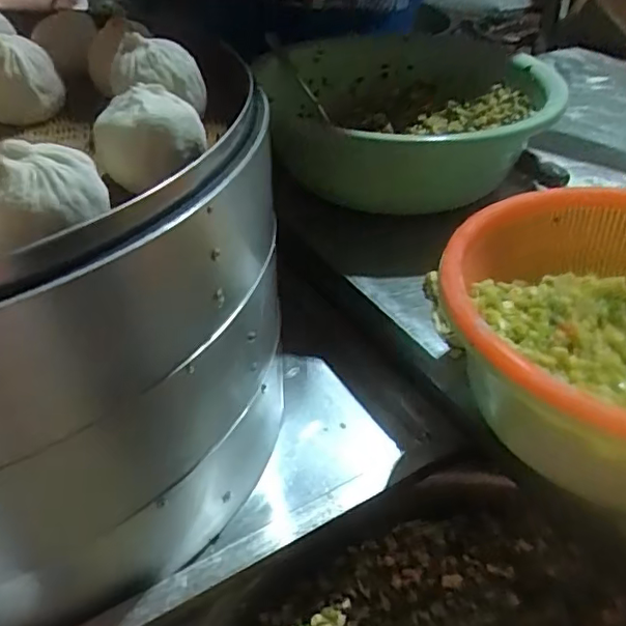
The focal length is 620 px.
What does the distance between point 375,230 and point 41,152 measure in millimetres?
420

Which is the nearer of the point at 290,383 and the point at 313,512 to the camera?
the point at 313,512

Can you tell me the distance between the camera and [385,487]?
485mm

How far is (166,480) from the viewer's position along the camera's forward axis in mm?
400

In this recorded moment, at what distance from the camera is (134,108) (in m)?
0.37

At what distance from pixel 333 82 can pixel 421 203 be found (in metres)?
0.24

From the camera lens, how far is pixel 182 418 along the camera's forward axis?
1.281ft

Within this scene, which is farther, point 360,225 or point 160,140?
point 360,225

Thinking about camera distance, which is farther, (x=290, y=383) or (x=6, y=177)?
(x=290, y=383)

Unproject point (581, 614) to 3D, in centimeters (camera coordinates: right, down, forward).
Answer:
(20.9, 23.4, 48.0)

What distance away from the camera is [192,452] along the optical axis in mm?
409

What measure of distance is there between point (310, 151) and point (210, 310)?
0.25 m

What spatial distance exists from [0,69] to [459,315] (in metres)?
0.39

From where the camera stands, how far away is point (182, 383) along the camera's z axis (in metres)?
0.38

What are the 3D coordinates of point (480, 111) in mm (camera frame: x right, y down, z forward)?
(202, -243, 745)

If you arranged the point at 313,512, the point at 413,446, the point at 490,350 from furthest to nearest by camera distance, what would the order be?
the point at 413,446 > the point at 313,512 > the point at 490,350

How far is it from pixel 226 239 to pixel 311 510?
0.23 metres

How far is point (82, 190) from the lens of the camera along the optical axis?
1.025 feet

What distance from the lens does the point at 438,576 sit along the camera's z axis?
1.700 feet

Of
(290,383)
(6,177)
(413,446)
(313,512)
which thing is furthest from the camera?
(290,383)

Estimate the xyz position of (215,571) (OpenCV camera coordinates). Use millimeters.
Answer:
(-69, 182, 434)

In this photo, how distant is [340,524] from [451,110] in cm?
51.7

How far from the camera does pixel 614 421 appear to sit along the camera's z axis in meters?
0.33
